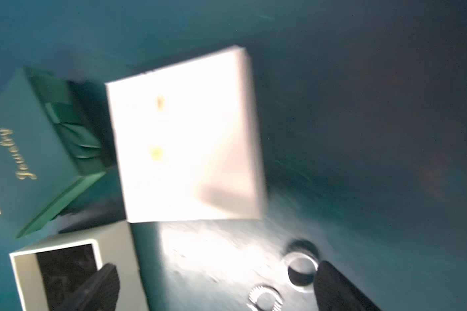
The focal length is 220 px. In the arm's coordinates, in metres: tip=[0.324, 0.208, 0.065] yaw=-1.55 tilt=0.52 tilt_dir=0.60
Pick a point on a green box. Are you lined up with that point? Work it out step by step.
Green box: pixel (39, 157)
Going straight down, the gripper lands at: (243, 237)
Gap right in the picture ≈ -0.132 m
Gap up in the picture ≈ 0.048 m
Picture right, in the arm's axes = (cos(yaw), sin(yaw)) = (cos(-1.55), sin(-1.55)) = (0.021, -1.000)
Picture up, in the arm's axes = (-sin(yaw), cos(yaw)) = (1.000, 0.021)
Move = gap right × picture right + gap up × picture up = -0.132 × (0.021, -1.000) + 0.048 × (1.000, 0.021) = (0.045, 0.133) m
New position = tip + move = (0.324, 0.208) + (0.045, 0.133) = (0.369, 0.341) m
Distance to move = √(0.045² + 0.133²) = 0.140 m
Lined up (within 0.02 m)? 0.140 ≥ 0.02, so no
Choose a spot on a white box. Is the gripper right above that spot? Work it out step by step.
White box: pixel (181, 109)
Going straight down, the gripper lands at: (243, 237)
Gap right in the picture ≈ -0.031 m
Gap up in the picture ≈ 0.075 m
Picture right, in the arm's axes = (cos(yaw), sin(yaw)) = (cos(-1.55), sin(-1.55)) = (0.021, -1.000)
Picture up, in the arm's axes = (-sin(yaw), cos(yaw)) = (1.000, 0.021)
Move = gap right × picture right + gap up × picture up = -0.031 × (0.021, -1.000) + 0.075 × (1.000, 0.021) = (0.074, 0.033) m
New position = tip + move = (0.324, 0.208) + (0.074, 0.033) = (0.398, 0.241) m
Distance to move = √(0.074² + 0.033²) = 0.081 m
Lined up (within 0.02 m)? 0.081 ≥ 0.02, so no
